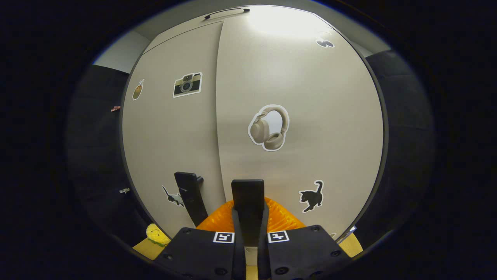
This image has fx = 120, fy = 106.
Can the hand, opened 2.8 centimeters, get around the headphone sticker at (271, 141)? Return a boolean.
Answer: False
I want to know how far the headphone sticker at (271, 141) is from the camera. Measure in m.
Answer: Its depth is about 0.127 meters.
